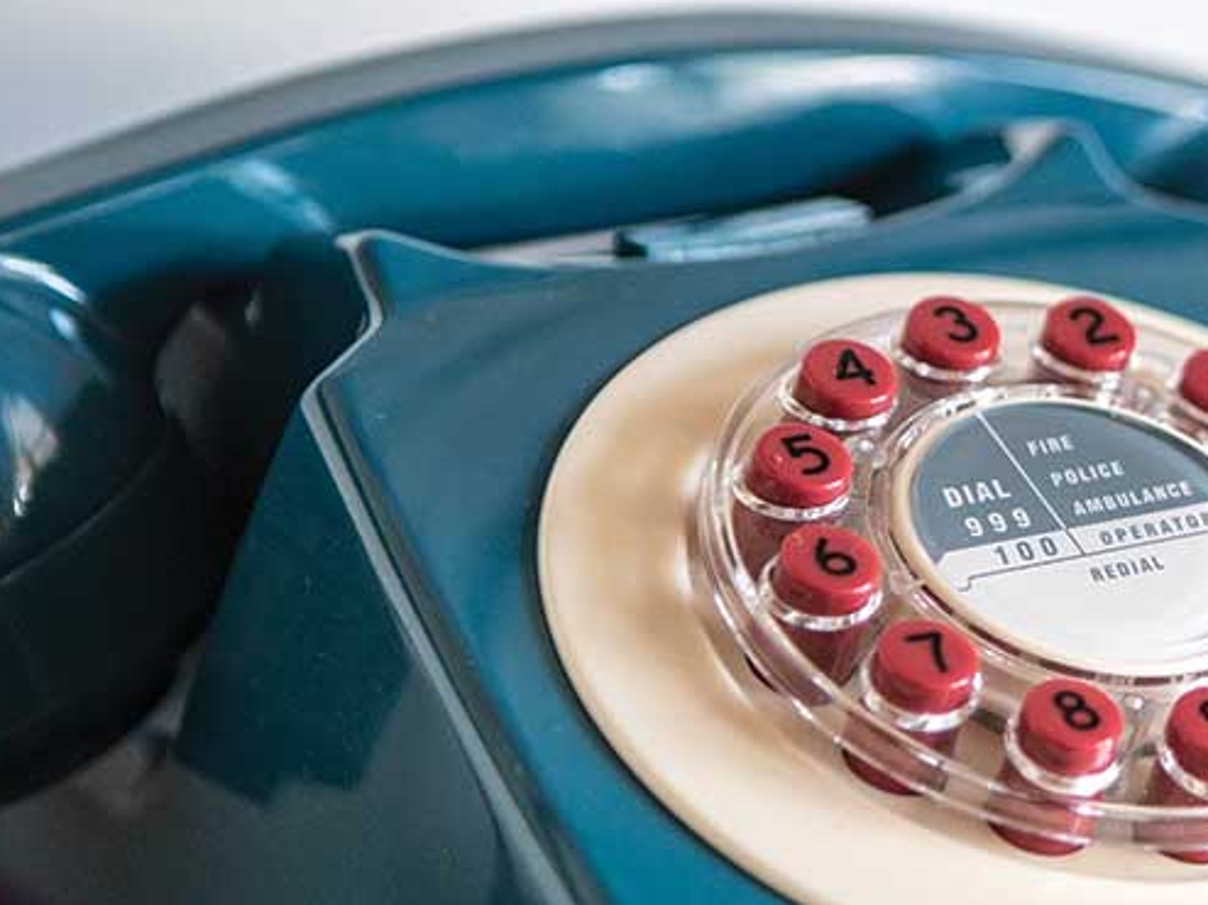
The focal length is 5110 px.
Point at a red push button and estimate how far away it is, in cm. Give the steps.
Pixel: (913, 705)
Edge pixels: (879, 788), (942, 622)
Apparent size = √((942 - 879)² + (788 - 622)²) = 178 px
True size ≈ 1.6 cm
Depth = focal length · true size / apparent size = 5110 · 1.6 / 178 = 45.9 cm
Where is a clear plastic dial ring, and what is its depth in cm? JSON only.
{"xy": [1064, 585], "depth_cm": 48.6}
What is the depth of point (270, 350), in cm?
51.3
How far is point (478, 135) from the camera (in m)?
0.52
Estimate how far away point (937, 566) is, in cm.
48.2
